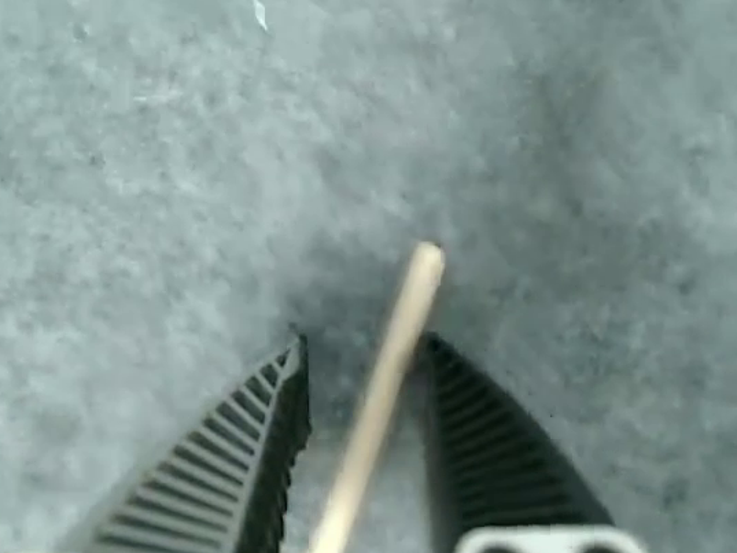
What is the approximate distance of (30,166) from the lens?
128 mm

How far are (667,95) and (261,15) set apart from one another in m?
0.082

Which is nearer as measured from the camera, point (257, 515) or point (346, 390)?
point (257, 515)

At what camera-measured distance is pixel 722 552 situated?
0.472 ft

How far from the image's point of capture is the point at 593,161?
12.8 cm

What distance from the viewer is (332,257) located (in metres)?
0.132

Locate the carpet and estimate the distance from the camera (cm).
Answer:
(114, 148), 12.8 cm

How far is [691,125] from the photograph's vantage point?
127mm

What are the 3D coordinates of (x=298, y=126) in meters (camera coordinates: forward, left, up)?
(0.127, 0.014, 0.030)

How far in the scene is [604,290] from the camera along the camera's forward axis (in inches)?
5.23

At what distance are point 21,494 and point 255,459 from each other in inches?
3.14

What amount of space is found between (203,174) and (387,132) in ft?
0.128

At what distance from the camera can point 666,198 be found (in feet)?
0.425

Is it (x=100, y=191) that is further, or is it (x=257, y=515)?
(x=100, y=191)

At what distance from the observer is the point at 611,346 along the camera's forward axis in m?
0.135

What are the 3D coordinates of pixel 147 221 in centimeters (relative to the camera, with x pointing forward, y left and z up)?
(13.0, 4.6, 1.1)

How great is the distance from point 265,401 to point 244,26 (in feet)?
0.240
